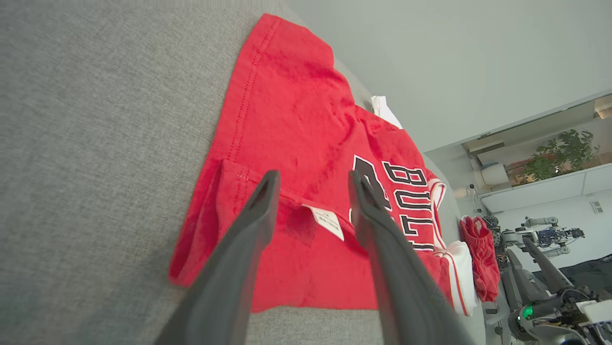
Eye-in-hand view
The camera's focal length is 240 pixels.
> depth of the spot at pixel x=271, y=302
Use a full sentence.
Along the camera's viewing axis, the spot at pixel x=271, y=302 is 13.4 centimeters out.
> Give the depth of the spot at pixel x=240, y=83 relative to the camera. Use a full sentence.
The spot at pixel x=240, y=83 appears at a camera distance of 16.8 centimeters.
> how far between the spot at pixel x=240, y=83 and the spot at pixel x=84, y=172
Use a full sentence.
Measured point to point, the spot at pixel x=240, y=83 and the spot at pixel x=84, y=172 are 10.6 centimeters apart.
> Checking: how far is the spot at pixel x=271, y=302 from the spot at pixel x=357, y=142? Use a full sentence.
Going straight from the spot at pixel x=271, y=302 to the spot at pixel x=357, y=142 covers 16.6 centimeters.
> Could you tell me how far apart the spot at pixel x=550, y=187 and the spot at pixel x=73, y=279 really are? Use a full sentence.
The direct distance between the spot at pixel x=550, y=187 and the spot at pixel x=73, y=279 works out to 381.0 centimeters.
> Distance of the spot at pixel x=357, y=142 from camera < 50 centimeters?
Yes.
